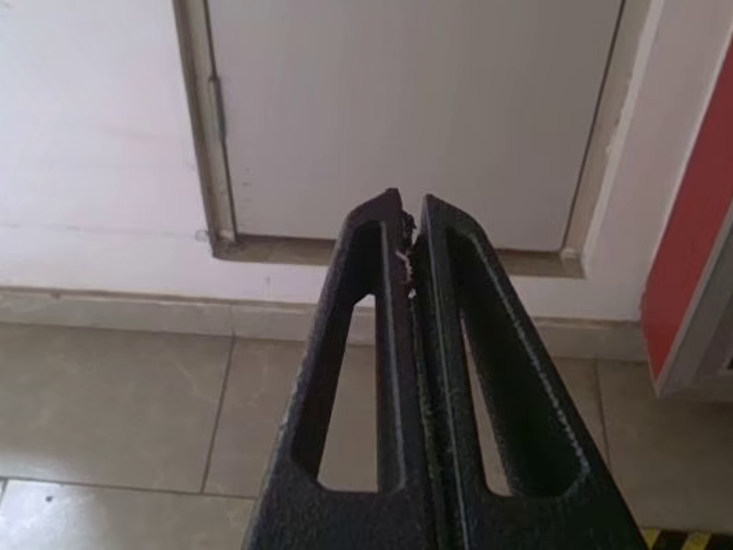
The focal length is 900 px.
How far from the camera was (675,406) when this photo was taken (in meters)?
1.410

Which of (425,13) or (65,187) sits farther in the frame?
(65,187)

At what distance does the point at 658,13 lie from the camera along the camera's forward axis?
1026 mm

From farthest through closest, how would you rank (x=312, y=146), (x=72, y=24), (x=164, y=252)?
(x=164, y=252) → (x=312, y=146) → (x=72, y=24)

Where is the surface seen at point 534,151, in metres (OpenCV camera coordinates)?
(0.224, -0.169, 1.222)

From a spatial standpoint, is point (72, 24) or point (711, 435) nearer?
point (72, 24)

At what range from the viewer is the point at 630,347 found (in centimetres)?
144.5

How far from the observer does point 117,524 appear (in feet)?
4.162

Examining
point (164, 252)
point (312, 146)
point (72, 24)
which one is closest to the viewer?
point (72, 24)

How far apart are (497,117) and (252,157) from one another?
0.343 meters

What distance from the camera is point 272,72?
1.150 meters

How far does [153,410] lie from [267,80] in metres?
0.559

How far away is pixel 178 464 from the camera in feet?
4.370

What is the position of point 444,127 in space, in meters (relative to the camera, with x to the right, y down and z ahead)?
(0.102, -0.200, 1.201)

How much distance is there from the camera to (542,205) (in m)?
1.295

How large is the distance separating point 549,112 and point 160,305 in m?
0.687

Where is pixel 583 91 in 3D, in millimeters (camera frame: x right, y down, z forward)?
(273, -235, 1146)

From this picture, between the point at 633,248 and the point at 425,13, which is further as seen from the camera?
the point at 633,248

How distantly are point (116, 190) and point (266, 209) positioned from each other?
0.220 metres

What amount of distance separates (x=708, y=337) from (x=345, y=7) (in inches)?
24.19

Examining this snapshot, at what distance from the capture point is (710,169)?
1085 millimetres

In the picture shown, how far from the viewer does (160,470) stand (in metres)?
1.324

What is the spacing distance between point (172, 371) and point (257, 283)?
0.202 m
